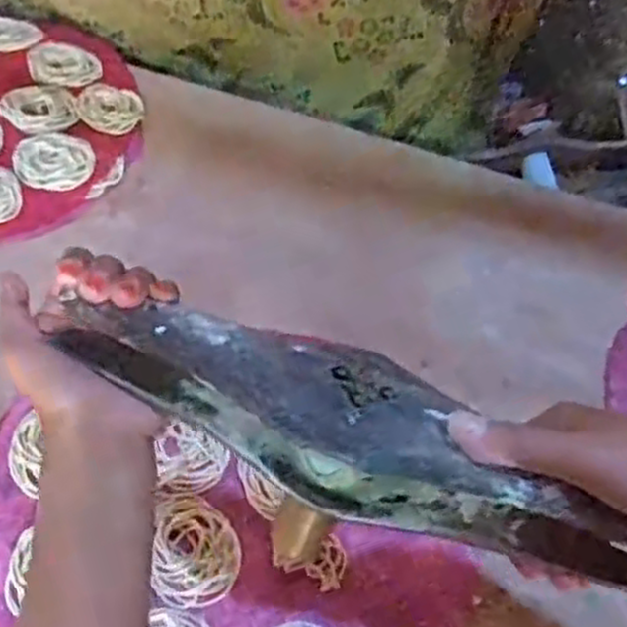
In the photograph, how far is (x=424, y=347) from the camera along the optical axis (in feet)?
2.225

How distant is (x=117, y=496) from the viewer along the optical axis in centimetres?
39.0

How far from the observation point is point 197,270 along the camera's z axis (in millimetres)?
714

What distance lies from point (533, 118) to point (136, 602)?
2.468 ft

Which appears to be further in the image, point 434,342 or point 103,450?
point 434,342

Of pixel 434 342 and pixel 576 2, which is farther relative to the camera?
pixel 576 2

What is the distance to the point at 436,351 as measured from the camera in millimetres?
672

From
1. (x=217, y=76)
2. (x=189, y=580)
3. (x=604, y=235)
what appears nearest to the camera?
(x=189, y=580)

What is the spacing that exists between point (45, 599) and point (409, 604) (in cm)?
25.4

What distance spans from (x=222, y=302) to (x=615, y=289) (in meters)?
0.364

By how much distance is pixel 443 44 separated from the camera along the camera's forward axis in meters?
0.838

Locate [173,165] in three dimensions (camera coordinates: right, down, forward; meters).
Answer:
(-0.135, -0.141, 0.747)

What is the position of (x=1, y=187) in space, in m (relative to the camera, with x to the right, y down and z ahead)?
(-0.284, -0.114, 0.699)

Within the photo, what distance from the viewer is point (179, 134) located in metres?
0.770

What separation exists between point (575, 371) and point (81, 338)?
1.399 feet

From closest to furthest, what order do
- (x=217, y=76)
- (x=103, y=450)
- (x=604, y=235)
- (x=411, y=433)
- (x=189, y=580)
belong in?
1. (x=411, y=433)
2. (x=103, y=450)
3. (x=189, y=580)
4. (x=604, y=235)
5. (x=217, y=76)

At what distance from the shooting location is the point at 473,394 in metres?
0.635

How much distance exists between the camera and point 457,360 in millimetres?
663

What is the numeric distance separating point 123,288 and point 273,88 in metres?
0.617

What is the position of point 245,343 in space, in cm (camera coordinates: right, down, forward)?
(-3.3, 1.5, 37.4)

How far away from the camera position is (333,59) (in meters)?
0.891

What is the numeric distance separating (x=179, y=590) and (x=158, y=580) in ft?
0.052

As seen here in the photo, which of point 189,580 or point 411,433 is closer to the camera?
point 411,433
